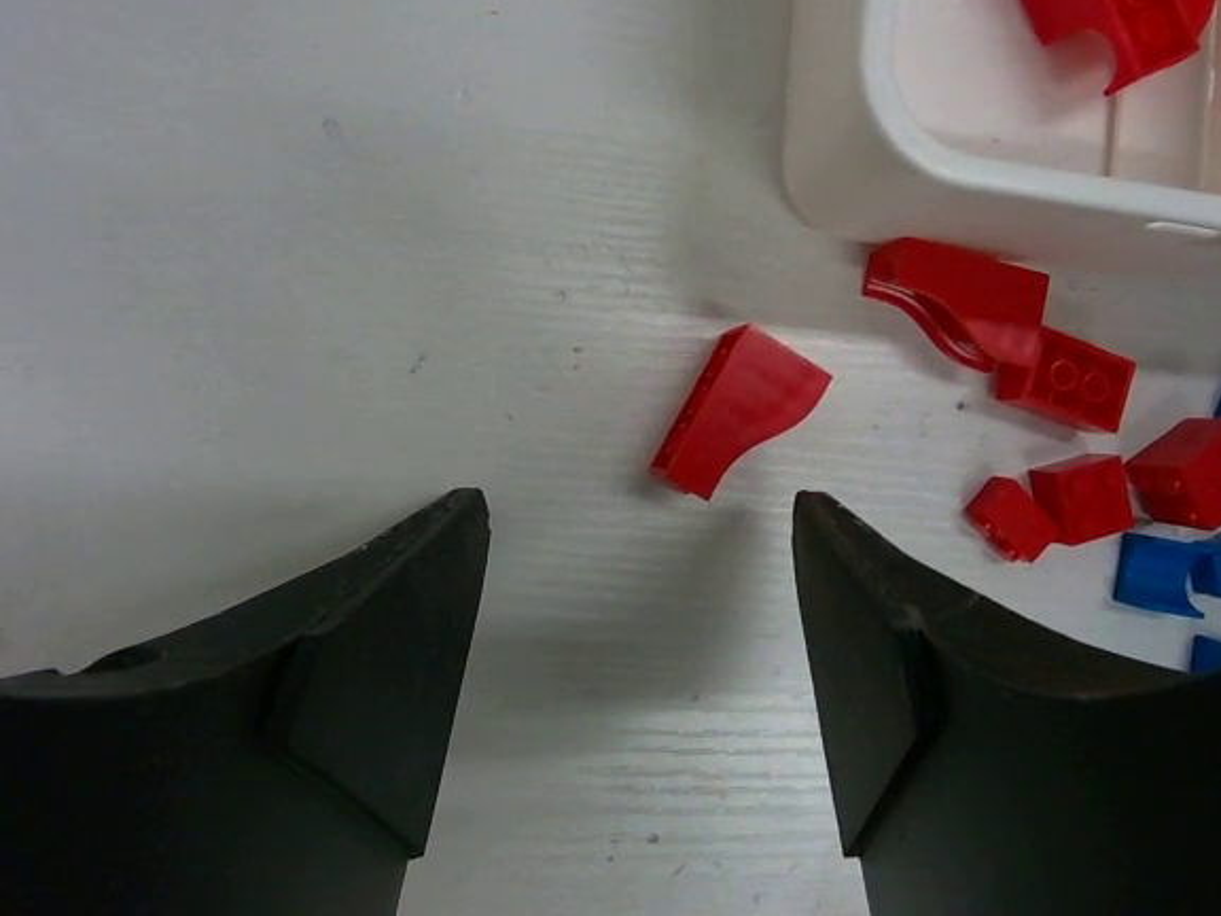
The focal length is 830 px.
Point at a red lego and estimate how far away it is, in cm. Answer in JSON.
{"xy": [755, 391], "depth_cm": 14.9}
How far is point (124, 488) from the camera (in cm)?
14.1
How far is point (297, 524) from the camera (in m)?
0.147
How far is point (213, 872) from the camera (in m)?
0.066
